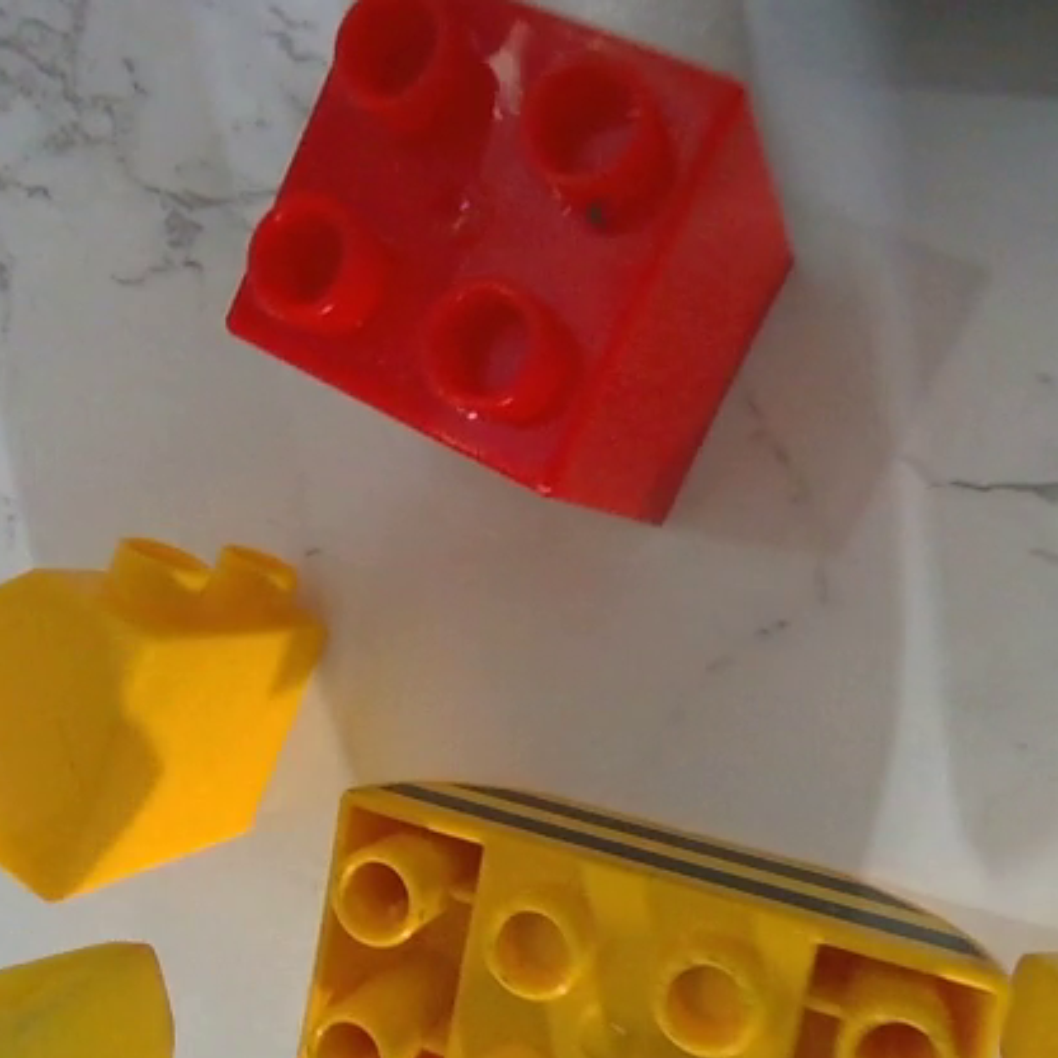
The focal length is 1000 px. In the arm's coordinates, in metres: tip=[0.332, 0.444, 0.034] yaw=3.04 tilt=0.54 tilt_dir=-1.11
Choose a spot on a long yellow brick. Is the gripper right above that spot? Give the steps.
Long yellow brick: at (645, 1003)
Going straight down, the gripper lands at: (586, 1002)
Gap right in the picture ≈ 0.006 m
Gap up in the picture ≈ 0.002 m
Picture right, in the arm's axes = (cos(yaw), sin(yaw)) = (cos(3.04), sin(3.04)) = (-0.995, 0.101)
Picture up, in the arm's axes = (-sin(yaw), cos(yaw)) = (-0.101, -0.995)
Move = gap right × picture right + gap up × picture up = 0.006 × (-0.995, 0.101) + 0.002 × (-0.101, -0.995) = (-0.006, -0.001) m
Goal = tip + move = (0.332, 0.444) + (-0.006, -0.001) = (0.326, 0.443) m
Length of the move = √((-0.006)² + (-0.001)²) = 0.006 m
Lined up (within 0.02 m)? 0.006 < 0.02, so yes
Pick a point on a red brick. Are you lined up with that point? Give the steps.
Red brick: at (518, 242)
Going straight down, the gripper lands at: (586, 1002)
Gap right in the picture ≈ 0.002 m
Gap up in the picture ≈ 0.061 m
Picture right, in the arm's axes = (cos(yaw), sin(yaw)) = (cos(3.04), sin(3.04)) = (-0.995, 0.101)
Picture up, in the arm's axes = (-sin(yaw), cos(yaw)) = (-0.101, -0.995)
Move = gap right × picture right + gap up × picture up = 0.002 × (-0.995, 0.101) + 0.061 × (-0.101, -0.995) = (-0.008, -0.060) m
Goal = tip + move = (0.332, 0.444) + (-0.008, -0.060) = (0.324, 0.384) m
Length of the move = √((-0.008)² + (-0.060)²) = 0.061 m
Lined up (within 0.02 m)? 0.061 ≥ 0.02, so no
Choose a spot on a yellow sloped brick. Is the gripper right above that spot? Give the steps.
Yellow sloped brick: at (74, 724)
Going straight down, the gripper lands at: (586, 1002)
Gap right in the picture ≈ -0.046 m
Gap up in the picture ≈ 0.025 m
Picture right, in the arm's axes = (cos(yaw), sin(yaw)) = (cos(3.04), sin(3.04)) = (-0.995, 0.101)
Picture up, in the arm's axes = (-sin(yaw), cos(yaw)) = (-0.101, -0.995)
Move = gap right × picture right + gap up × picture up = -0.046 × (-0.995, 0.101) + 0.025 × (-0.101, -0.995) = (0.043, -0.030) m
Goal = tip + move = (0.332, 0.444) + (0.043, -0.030) = (0.375, 0.414) m
Length of the move = √(0.043² + (-0.030)²) = 0.052 m
Lined up (within 0.02 m)? 0.052 ≥ 0.02, so no
